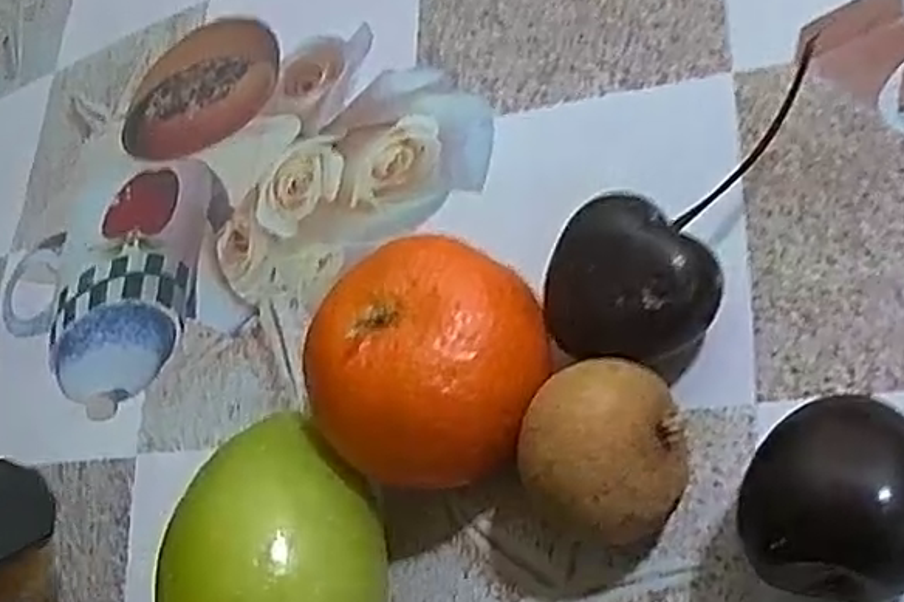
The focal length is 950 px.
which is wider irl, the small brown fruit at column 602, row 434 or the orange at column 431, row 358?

orange

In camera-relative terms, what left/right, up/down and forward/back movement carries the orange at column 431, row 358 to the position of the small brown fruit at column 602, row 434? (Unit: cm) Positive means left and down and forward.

[-2.5, +1.1, -0.3]

